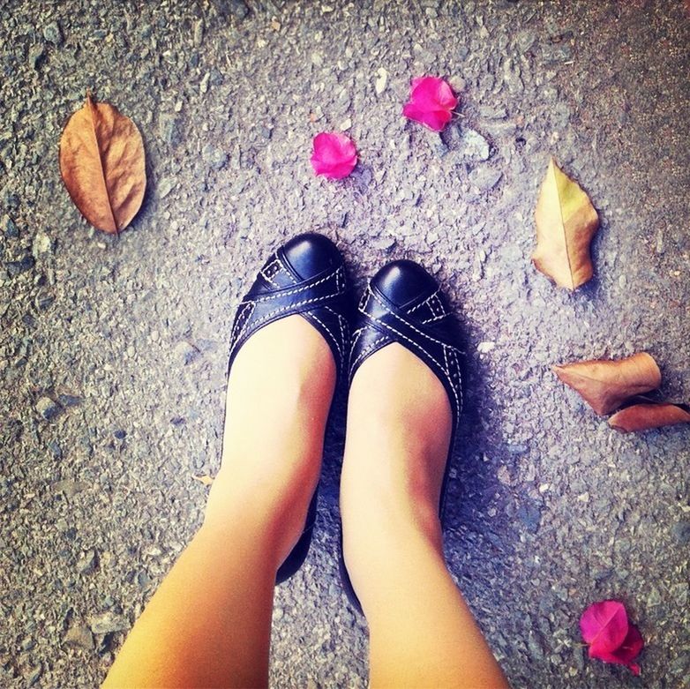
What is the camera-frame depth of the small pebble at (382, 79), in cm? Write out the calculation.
Edge pixels: (383, 67), (379, 95)
Actual size across the view ≈ 2.1 cm
Size in the image = √((383 − 379)² + (95 − 67)²) = 28 px
Focal length ≈ 870 px
Distance from the camera = focal length × actual size / size in the image = 870 × 2.1 / 28 = 65.2 cm
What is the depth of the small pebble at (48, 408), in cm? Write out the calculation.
Edge pixels: (39, 399), (57, 416)
Actual size across the view ≈ 1.9 cm
Size in the image = √((57 − 39)² + (416 − 399)²) = 25 px
Distance from the camera = focal length × actual size / size in the image = 870 × 1.9 / 25 = 66.1 cm
